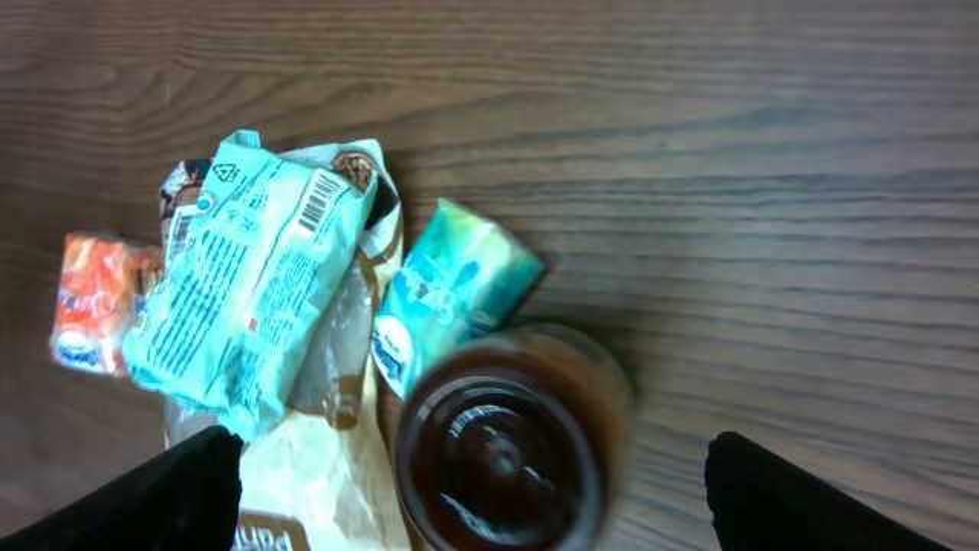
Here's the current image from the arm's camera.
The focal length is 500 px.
If the photo were read like a map with north at the top, which of the barcode at 320,202 or the dark-lidded jar at 497,444 would be further north? Answer in JSON. -> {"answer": "the barcode"}
If the dark-lidded jar at 497,444 is pushed straight away from the barcode at 320,202, which way does the dark-lidded jar at 497,444 slide in the image, left or right? Answer in JSON. -> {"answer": "right"}
If you average the pixel positions of the dark-lidded jar at 497,444 and the barcode at 320,202, is the result to the left or right of the dark-lidded jar at 497,444? Answer in JSON. -> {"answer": "left"}
Judging sizes from this photo as if everything were the same distance away, would you underestimate or overestimate the size of the dark-lidded jar at 497,444 relative to the barcode at 320,202? Answer in JSON. -> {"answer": "overestimate"}
Making a collage where they overlap and the real depth order is kept, which of the barcode at 320,202 or the dark-lidded jar at 497,444 goes in front? Answer in JSON. -> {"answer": "the dark-lidded jar"}
